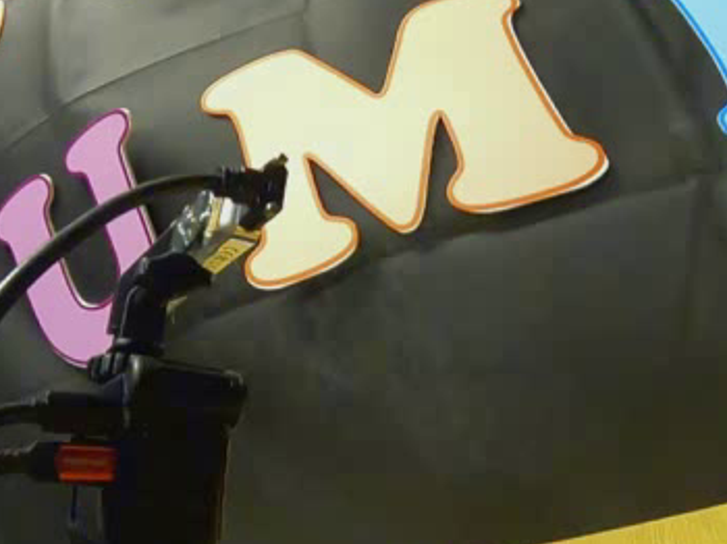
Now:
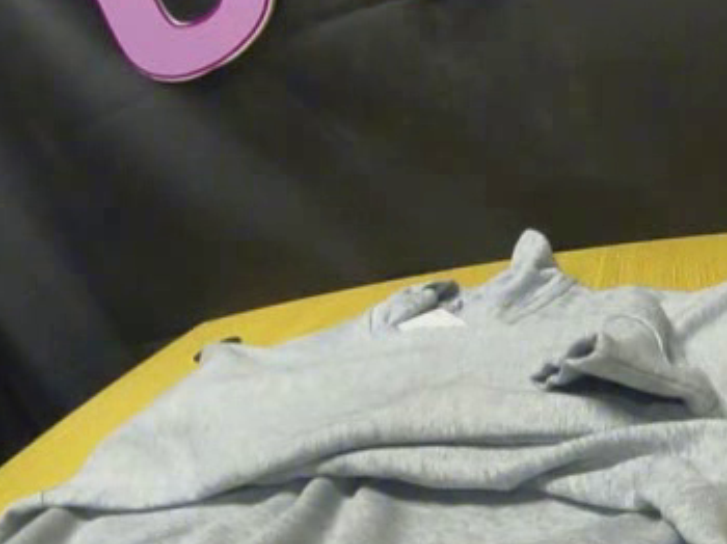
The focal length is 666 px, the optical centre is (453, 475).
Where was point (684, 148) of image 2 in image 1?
[559, 443]
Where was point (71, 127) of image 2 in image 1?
out of view
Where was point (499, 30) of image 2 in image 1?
[371, 330]
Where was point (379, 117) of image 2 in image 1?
[266, 426]
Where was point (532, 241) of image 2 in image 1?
out of view
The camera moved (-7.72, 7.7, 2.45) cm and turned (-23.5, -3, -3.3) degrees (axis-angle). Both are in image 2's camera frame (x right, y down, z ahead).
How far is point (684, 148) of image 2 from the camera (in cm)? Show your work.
Same point in image 1: (559, 443)
Lens distortion: too large to triangulate
Estimated depth: about 53.4 cm
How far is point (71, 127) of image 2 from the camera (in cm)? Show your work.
Same point in image 1: out of view, so can't triangulate
Estimated depth: about 66.3 cm
